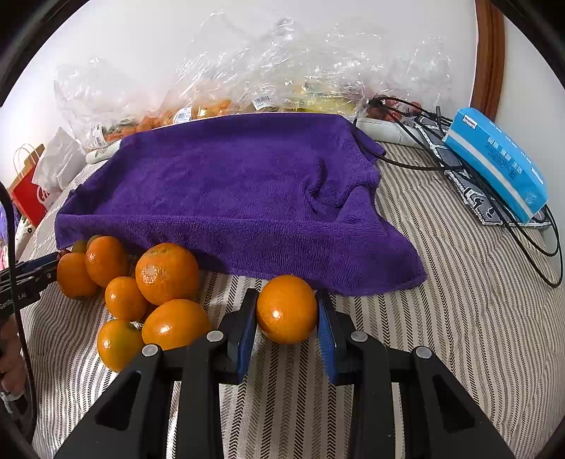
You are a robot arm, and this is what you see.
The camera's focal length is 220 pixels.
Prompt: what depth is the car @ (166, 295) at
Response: I can't see the car here.

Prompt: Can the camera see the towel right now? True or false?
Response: true

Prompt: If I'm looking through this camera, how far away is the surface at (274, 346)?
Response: 11.0 cm

